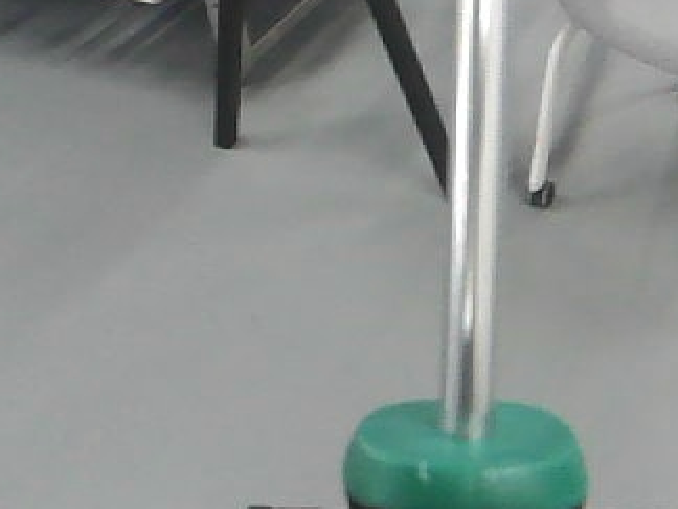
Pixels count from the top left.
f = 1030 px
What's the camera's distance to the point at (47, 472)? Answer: That's 1.6 m.
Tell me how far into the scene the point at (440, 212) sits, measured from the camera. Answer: About 1.9 m from the camera.
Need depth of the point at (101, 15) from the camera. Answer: 2.8 m.
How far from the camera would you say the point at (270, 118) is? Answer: 2.3 m or so.
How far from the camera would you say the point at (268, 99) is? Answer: Around 2.4 m.
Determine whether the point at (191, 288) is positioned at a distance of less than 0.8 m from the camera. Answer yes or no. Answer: No
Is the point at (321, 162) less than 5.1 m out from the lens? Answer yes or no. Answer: Yes
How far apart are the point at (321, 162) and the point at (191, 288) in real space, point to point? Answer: Just about 0.4 m.
